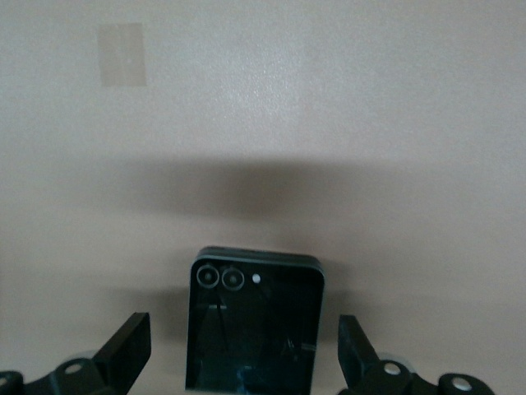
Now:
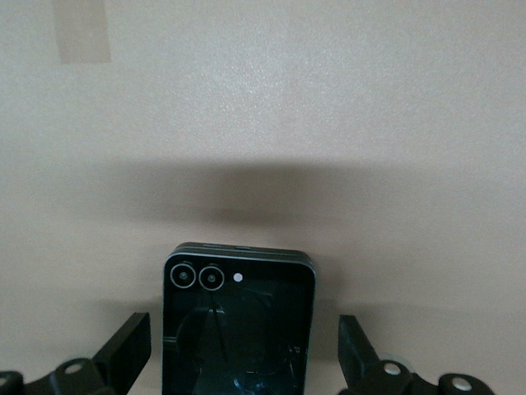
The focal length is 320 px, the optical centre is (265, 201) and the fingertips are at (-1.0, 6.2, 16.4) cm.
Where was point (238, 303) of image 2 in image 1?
[256, 301]
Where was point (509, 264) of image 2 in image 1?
[502, 256]
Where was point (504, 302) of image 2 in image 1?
[498, 293]
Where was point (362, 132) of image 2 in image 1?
[371, 133]
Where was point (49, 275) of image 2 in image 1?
[73, 264]
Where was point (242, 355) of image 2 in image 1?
[256, 350]
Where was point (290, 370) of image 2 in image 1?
[300, 366]
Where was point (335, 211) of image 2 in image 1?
[343, 207]
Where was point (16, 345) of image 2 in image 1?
[38, 327]
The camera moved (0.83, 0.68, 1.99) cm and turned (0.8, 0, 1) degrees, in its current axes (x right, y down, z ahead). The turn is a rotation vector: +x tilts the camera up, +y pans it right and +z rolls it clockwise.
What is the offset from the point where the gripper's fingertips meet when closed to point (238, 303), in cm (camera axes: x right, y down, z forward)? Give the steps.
In image 1: (256, 301)
Lens distortion: small
With the camera's turn undone = (256, 301) rotated by (-0.8, 0, -1) degrees = (258, 306)
Shift in x = 258 − 238 = 20 px
Pixels from centre = 258 − 265 = -7 px
Depth = (focal length × move right − pixels from centre × move ahead) ÷ shift = (320 × 0.83 − (-7) × 1.99) ÷ 20 = (265.6 − (-13.93)) ÷ 20 = 279.53 ÷ 20 = 14.0 cm
Right of the camera = (x − centre x) × depth ÷ focal length = (238 − 265) × 14.0 ÷ 320 = -1.2 cm
Down from the camera = (y − centre y) × depth ÷ focal length = (303 − 201) × 14.0 ÷ 320 = 4.5 cm
Offset = (right, down, depth) − fingertips = (-1.2, 4.5, 14.0) − (-1.0, 6.2, 16.4) = (-0.2, -1.7, -2.4) cm
Would the fingertips close on that exact spot? no
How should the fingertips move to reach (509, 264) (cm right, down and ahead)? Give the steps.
In image 1: (502, 256)
Lens distortion: small
With the camera's turn undone = (502, 256) rotated by (-0.8, 0, -1) degrees = (504, 256)
Shift in y = 256 − 264 = -8 px, too small to triangulate
Depth by eye ≈ 15.8 cm
Right of the camera ≈ 12.2 cm
Down from the camera ≈ 3.2 cm
Offset = (right, down, depth) − fingertips = (12.2, 3.2, 15.8) − (-1.0, 6.2, 16.4) = (13.2, -3.0, -0.6) cm
Would the fingertips close on that exact spot? no
